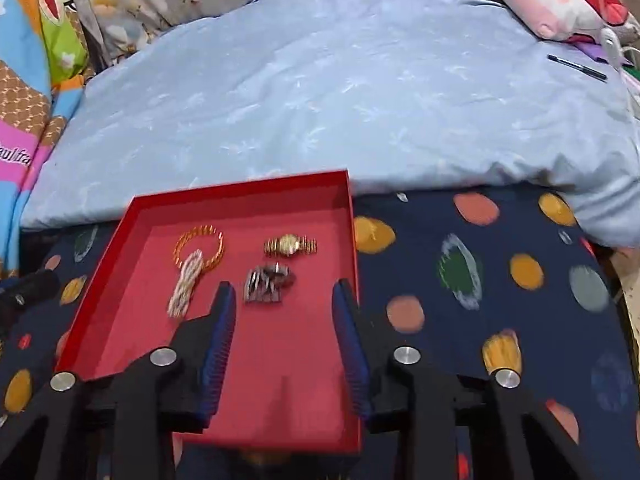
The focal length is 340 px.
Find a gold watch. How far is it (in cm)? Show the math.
Position in the image: (290, 245)
Opposite edges: (264, 250), (315, 240)
Apparent size = sqrt((315 - 264)^2 + (250 - 240)^2) = 52 px
Real size ≈ 4.8 cm
Depth = focal length * real size / apparent size = 340 * 4.8 / 52 = 31.4 cm
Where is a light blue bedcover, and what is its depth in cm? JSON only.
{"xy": [382, 102], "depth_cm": 43.1}
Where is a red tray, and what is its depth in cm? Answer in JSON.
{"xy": [293, 400], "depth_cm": 22.1}
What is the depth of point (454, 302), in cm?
24.7
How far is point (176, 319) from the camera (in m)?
0.294
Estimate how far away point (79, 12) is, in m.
0.778
